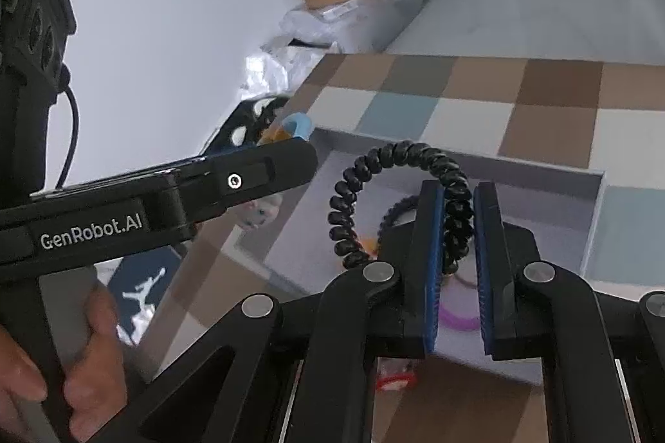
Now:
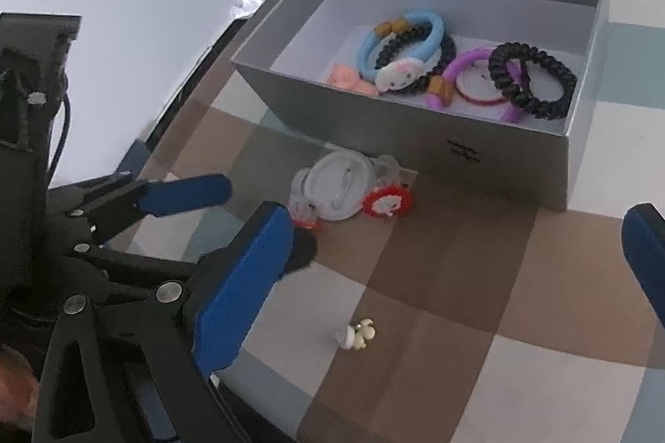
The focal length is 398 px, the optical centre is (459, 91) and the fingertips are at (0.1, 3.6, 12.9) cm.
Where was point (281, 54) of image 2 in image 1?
[274, 245]
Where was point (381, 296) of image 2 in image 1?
out of view
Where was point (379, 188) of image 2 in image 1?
[387, 376]
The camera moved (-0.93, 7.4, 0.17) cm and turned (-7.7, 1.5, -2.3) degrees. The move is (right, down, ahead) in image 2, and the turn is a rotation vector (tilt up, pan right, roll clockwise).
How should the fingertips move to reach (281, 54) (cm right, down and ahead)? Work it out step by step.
Match in image 1: (274, 245)
Lens distortion: too large to triangulate
Estimated depth: about 22.7 cm
Right of the camera: about -11.0 cm
Down from the camera: about -2.2 cm
Offset = (right, down, depth) - fingertips = (-11.0, -2.2, 22.7) - (0.1, 3.6, 12.9) = (-11.1, -5.8, 9.8) cm
Between the fingers? no
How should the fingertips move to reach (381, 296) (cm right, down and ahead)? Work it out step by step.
Match in image 1: out of view, so can't triangulate
Estimated depth: about 16.0 cm
Right of the camera: about -3.5 cm
Down from the camera: about 9.3 cm
Offset = (right, down, depth) - fingertips = (-3.5, 9.3, 16.0) - (0.1, 3.6, 12.9) = (-3.6, 5.7, 3.1) cm
Between the fingers? no
